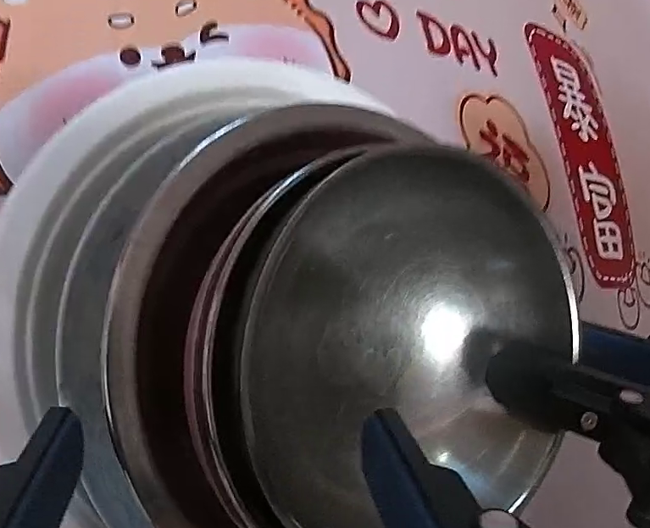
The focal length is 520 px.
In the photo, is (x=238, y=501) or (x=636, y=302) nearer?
(x=238, y=501)

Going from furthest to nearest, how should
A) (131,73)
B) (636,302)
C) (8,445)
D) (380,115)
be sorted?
(636,302), (131,73), (380,115), (8,445)

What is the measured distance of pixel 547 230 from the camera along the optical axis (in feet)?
0.481

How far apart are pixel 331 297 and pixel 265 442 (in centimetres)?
3.6

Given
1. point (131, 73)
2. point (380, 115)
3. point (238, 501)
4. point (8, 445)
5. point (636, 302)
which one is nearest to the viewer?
point (238, 501)

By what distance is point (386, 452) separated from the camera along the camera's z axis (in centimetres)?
10.0

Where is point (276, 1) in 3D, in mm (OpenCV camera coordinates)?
(-19, -131, 238)

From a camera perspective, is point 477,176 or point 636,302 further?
point 636,302

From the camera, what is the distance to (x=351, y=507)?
0.115 metres

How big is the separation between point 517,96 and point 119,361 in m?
0.309

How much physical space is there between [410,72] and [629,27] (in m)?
0.451

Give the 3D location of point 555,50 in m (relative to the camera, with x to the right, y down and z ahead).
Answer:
(0.197, -0.172, 0.375)

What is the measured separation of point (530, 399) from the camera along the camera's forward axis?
0.139 m

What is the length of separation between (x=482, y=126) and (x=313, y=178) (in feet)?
0.689

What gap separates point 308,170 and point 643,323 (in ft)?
1.200

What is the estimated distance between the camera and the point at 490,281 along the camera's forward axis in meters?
0.142

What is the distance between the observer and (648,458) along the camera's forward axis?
0.099 metres

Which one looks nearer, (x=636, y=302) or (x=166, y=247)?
(x=166, y=247)

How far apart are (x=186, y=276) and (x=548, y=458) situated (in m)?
0.120

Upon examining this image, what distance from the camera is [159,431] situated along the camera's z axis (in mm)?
109

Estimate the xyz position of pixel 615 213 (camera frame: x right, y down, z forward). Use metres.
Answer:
(0.232, -0.040, 0.365)

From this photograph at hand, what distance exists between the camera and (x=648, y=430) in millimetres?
107

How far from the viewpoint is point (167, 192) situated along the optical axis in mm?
119
